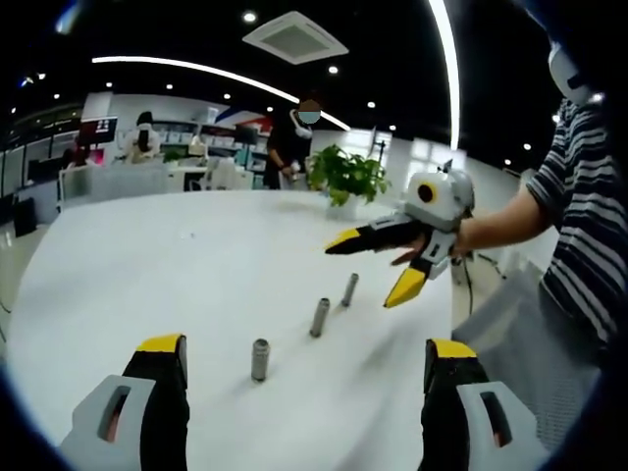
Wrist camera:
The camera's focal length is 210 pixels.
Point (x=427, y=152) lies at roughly 390.8 cm from the camera.
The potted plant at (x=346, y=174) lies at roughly 84.9 cm from the camera.
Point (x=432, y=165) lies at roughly 390.0 cm from the camera.
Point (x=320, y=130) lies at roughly 515.2 cm from the camera.
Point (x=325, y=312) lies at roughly 23.2 cm from the camera.
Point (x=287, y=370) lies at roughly 19.2 cm from the camera.
